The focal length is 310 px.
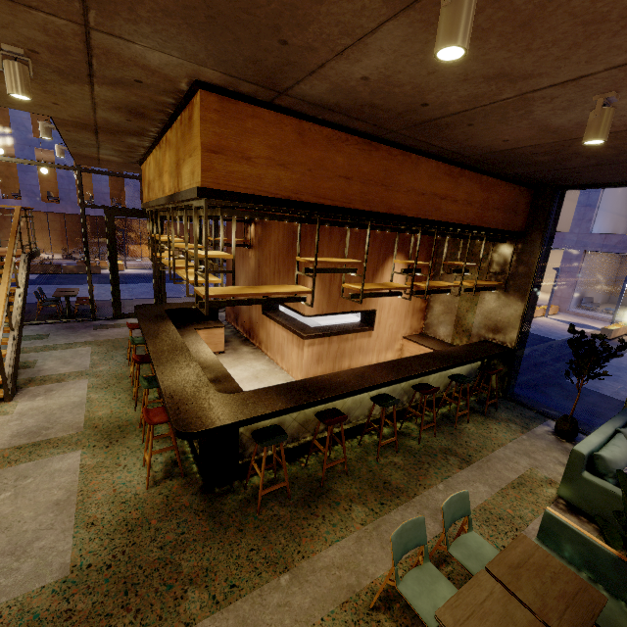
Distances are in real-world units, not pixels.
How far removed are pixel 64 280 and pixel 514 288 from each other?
851 inches

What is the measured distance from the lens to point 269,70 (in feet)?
8.34

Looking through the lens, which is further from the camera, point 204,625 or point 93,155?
point 93,155

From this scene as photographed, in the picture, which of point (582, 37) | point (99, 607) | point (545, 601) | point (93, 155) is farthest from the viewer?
point (93, 155)

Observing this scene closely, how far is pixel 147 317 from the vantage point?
709 centimetres

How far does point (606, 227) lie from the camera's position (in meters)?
20.3

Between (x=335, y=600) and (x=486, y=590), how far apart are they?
1381mm

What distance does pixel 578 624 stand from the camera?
2271 millimetres

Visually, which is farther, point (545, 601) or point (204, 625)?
point (204, 625)

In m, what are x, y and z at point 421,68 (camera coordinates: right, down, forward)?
(0.81, -1.83, 2.33)

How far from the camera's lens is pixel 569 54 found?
2031 mm

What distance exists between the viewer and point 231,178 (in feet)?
10.6

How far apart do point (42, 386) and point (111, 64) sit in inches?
244

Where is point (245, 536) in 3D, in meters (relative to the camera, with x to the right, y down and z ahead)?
(-0.77, 2.51, 3.53)

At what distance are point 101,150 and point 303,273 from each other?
5231 millimetres

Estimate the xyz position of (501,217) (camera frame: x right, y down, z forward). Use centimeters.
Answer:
(363, -185, 607)

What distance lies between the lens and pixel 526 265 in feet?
21.9

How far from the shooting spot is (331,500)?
4102 millimetres

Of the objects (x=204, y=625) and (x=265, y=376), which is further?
(x=265, y=376)

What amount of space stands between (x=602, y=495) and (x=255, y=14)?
19.9 ft

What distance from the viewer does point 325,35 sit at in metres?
2.04

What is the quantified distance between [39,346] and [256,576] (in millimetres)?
8270

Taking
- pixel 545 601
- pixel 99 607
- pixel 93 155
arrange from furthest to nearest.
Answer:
pixel 93 155, pixel 99 607, pixel 545 601
